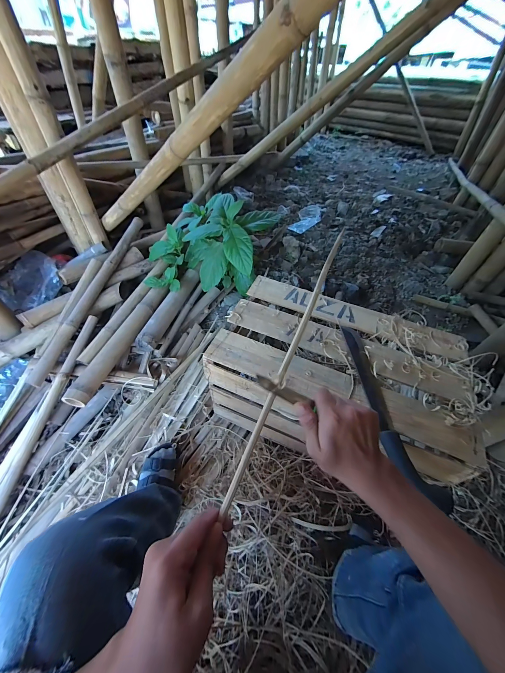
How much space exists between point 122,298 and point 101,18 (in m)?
1.05

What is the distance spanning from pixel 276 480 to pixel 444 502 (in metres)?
0.40

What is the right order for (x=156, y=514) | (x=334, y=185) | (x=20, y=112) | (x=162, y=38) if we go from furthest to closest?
(x=334, y=185) → (x=162, y=38) → (x=20, y=112) → (x=156, y=514)

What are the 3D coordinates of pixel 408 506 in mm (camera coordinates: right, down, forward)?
(167, 182, 265)

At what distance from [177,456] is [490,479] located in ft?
2.89

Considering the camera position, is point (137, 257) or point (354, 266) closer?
point (137, 257)

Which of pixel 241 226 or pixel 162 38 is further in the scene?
pixel 162 38

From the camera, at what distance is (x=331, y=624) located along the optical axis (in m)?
0.55

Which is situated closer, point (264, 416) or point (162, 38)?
point (264, 416)

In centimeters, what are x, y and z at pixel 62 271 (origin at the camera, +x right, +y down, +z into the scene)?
(-81.2, -28.0, 101.2)

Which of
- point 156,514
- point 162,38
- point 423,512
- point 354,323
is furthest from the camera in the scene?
point 162,38

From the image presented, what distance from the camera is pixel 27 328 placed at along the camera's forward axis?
3.040ft

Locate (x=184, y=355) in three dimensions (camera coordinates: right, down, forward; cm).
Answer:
(-28.3, 7.5, 98.9)

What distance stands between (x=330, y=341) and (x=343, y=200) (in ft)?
5.89

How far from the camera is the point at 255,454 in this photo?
0.74 meters

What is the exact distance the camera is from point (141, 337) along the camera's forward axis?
2.910 feet

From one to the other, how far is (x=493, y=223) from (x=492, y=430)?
3.234 ft

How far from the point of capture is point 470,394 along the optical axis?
0.52 m

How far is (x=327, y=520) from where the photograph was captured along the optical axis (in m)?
0.65

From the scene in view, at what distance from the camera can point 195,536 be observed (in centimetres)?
22.9

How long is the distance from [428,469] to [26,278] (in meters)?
1.72

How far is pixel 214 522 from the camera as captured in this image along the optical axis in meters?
0.25

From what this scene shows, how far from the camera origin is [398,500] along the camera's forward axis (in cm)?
26.8
